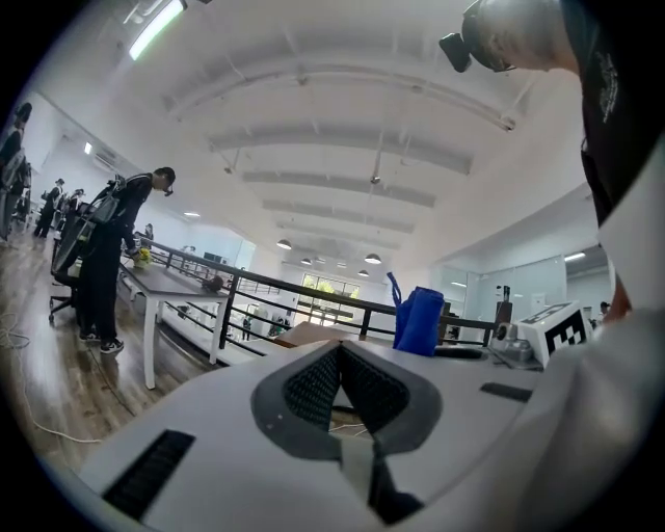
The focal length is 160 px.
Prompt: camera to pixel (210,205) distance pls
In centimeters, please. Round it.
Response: I'd say 389 centimeters.

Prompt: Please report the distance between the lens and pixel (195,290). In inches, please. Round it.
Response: Roughly 42 inches from the viewpoint.

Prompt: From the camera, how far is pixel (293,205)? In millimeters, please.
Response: It's about 5307 millimeters away.

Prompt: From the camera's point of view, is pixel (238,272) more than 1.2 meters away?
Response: yes

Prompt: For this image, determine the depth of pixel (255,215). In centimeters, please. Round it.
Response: I'd say 532 centimeters.

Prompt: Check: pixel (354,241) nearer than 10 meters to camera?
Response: yes

